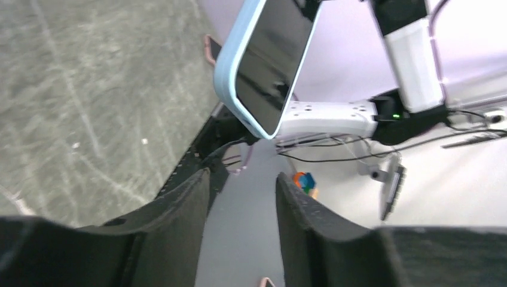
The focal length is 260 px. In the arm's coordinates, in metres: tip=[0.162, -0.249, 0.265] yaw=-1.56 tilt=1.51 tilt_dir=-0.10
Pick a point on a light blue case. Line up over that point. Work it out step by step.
Light blue case: pixel (235, 45)
Spot straight below the gripper: (27, 227)
Error right in the image ≈ -0.055 m (as if seen from straight overhead; perspective puts the point's pixel right of the landing spot)
Error up in the image ≈ 0.035 m
Image right, in the arm's axes = (cos(yaw), sin(yaw)) = (cos(-1.56), sin(-1.56)) = (0.011, -1.000)
Image up, in the arm's axes = (-sin(yaw), cos(yaw)) = (1.000, 0.011)
Move = error right * image right + error up * image up = -0.055 * (0.011, -1.000) + 0.035 * (1.000, 0.011) = (0.034, 0.055) m
New position = tip + move = (0.162, -0.249) + (0.034, 0.055) = (0.196, -0.194) m
Length of the move = sqrt(0.034^2 + 0.055^2) = 0.065 m
Lined up before the move (within 0.02 m)? 0.065 >= 0.02, so no
